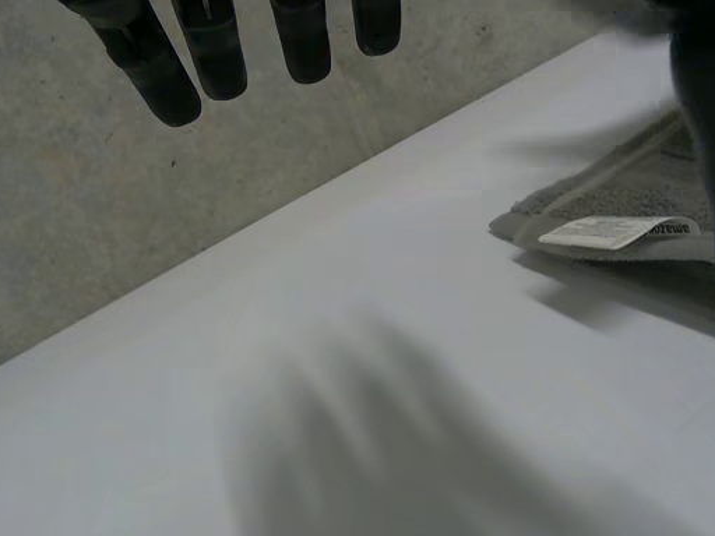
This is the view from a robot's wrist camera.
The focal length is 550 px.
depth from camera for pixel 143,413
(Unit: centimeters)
37 centimetres
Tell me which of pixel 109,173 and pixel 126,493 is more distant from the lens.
pixel 109,173
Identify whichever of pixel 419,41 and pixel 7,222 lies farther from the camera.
pixel 419,41
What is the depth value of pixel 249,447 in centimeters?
31 centimetres
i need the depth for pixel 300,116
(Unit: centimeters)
64 centimetres
